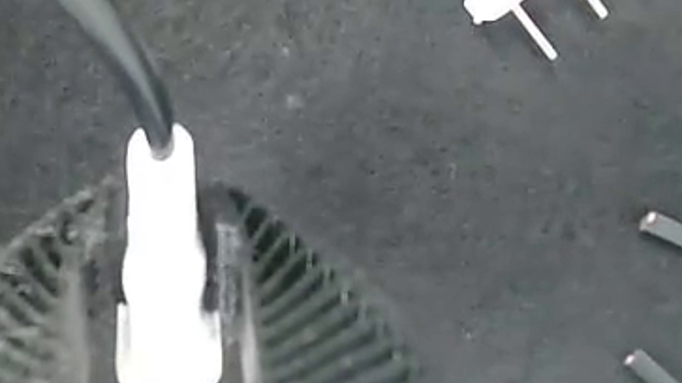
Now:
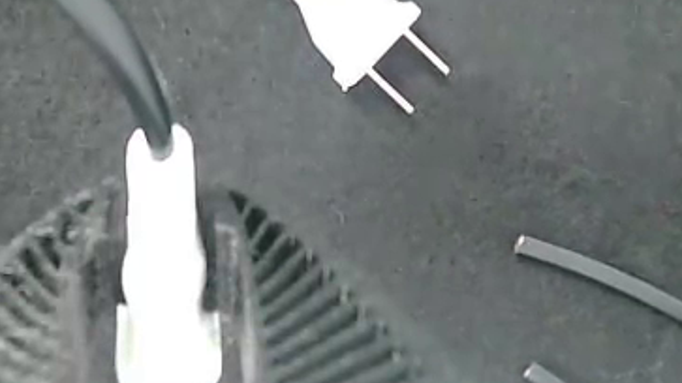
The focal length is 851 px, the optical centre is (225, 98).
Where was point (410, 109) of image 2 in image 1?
[552, 55]
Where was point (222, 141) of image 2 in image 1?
[323, 68]
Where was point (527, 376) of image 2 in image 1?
[628, 363]
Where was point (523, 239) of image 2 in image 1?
[652, 216]
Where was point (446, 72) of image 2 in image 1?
[602, 15]
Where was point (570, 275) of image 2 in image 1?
out of view
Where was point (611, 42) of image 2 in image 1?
out of view
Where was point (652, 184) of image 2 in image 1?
out of view
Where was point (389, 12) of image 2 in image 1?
out of view
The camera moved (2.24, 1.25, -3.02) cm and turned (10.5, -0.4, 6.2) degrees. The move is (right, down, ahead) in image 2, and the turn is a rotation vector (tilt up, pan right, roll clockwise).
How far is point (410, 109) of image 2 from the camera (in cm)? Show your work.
In image 1: (552, 55)
Lens distortion: small
Without the rotation = (552, 55) rotated by (-10.5, 0.4, -6.2) degrees = (562, 176)
Shift in x = 562 − 410 = 152 px
Pixels from centre = 562 − 225 = 337 px
Depth = (focal length × move right − pixels from centre × move ahead) / shift = (851 × 2.24 − 337 × (-3.02)) / 152 = (1906.24 − (-1017.74)) / 152 = 2923.98 / 152 = 19.2 cm
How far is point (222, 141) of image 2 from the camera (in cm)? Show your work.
In image 1: (323, 68)
Lens distortion: small
Without the rotation = (323, 68) rotated by (-10.5, 0.4, -6.2) degrees = (335, 214)
Shift in x = 335 − 222 = 113 px
Pixels from centre = 335 − 225 = 110 px
Depth = (focal length × move right − pixels from centre × move ahead) / shift = (851 × 2.24 − 110 × (-3.02)) / 113 = (1906.24 − (-332.2)) / 113 = 2238.44 / 113 = 19.8 cm
